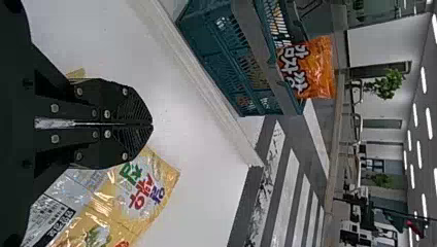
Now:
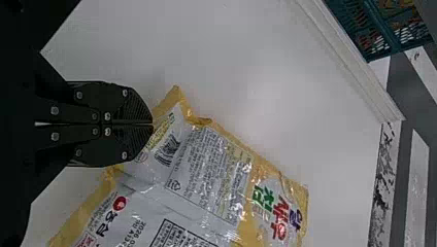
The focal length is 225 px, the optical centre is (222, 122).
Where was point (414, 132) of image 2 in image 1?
[291, 151]
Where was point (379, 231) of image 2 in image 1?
[255, 233]
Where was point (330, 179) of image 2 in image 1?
[191, 225]
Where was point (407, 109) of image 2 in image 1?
[289, 131]
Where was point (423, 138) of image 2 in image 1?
[296, 155]
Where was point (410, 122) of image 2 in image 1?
[289, 142]
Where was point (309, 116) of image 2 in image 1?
[179, 169]
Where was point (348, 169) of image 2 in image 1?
[211, 211]
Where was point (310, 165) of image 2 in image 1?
[173, 215]
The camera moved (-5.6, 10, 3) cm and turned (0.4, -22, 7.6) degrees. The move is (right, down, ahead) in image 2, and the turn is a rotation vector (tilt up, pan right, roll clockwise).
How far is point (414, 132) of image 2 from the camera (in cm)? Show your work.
Match in image 1: (291, 151)
Lens distortion: small
Without the rotation = (291, 151) rotated by (-0.4, 22, -7.6) degrees = (409, 141)
Parallax in y = 141 - 132 = 9 px, too small to triangulate
Depth ≈ 270.2 cm
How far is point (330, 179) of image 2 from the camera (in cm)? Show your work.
Match in image 1: (191, 225)
Lens distortion: small
Without the rotation = (191, 225) rotated by (-0.4, 22, -7.6) degrees = (293, 228)
Parallax in y = 228 - 179 = 49 px
Pixels from centre = 228 - 122 = 106 px
Depth = (focal length × move down - pixels from centre × move ahead) / parallax = (225 × 10 - 106 × 3) / 49 = (2250 - 318) / 49 = 1932 / 49 = 39.4 cm
